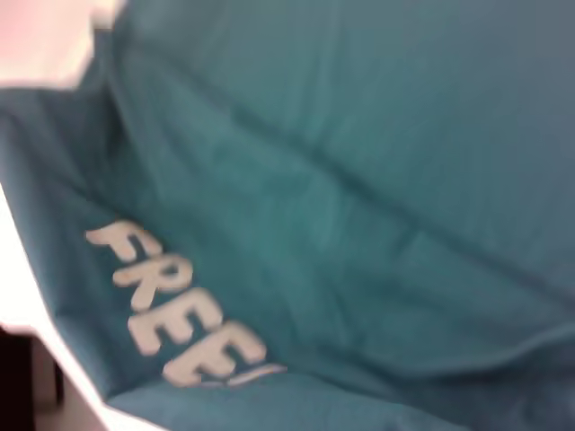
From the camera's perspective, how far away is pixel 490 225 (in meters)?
0.28

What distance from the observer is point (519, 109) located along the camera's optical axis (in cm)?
29.4

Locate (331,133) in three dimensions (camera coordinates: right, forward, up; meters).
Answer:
(0.025, 0.355, 0.055)

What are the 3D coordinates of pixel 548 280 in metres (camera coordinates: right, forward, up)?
(0.121, 0.261, -0.030)

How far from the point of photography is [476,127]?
11.95 inches

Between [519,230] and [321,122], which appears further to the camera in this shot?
[321,122]

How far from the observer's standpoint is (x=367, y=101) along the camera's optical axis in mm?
350

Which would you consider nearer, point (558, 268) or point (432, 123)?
point (558, 268)

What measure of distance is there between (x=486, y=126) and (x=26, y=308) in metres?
0.41

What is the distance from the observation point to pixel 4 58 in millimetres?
644

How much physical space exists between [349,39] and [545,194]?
0.565 ft

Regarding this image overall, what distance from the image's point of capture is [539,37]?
301mm

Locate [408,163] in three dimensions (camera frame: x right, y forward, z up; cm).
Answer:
(6.7, 31.9, 3.1)

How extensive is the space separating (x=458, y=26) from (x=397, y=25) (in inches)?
1.62

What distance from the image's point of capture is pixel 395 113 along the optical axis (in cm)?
33.5

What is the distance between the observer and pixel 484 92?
0.31m

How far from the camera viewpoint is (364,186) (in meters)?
0.33

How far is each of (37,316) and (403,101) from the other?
357 millimetres

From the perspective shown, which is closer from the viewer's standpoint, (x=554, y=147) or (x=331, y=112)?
(x=554, y=147)

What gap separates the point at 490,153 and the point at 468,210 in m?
0.03

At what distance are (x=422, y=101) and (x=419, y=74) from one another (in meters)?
0.02
